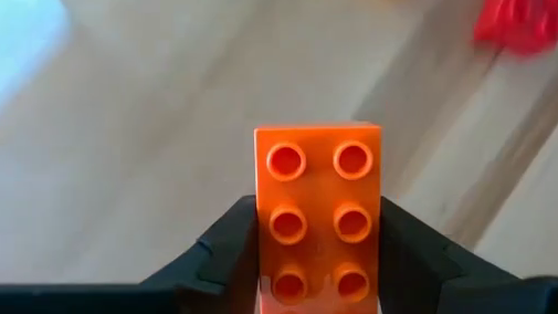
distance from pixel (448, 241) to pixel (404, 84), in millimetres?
119mm
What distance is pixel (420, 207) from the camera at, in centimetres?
17.5cm
